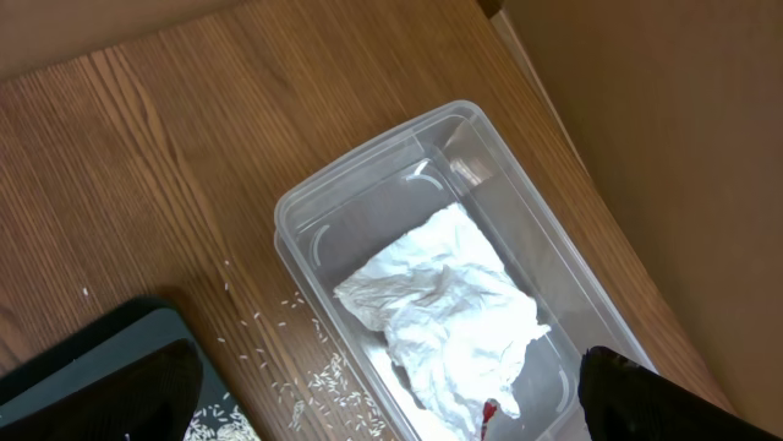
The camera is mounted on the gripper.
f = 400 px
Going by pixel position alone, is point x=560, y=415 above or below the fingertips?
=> Below.
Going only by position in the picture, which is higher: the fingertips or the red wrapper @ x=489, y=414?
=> The fingertips.
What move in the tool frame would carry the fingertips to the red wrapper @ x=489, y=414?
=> 83 millimetres right / 224 millimetres down / 161 millimetres forward.
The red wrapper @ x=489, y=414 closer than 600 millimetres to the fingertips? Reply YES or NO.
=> YES.
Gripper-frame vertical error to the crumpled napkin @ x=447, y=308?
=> 138 millimetres down.
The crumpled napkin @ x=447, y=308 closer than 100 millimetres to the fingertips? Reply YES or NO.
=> NO.
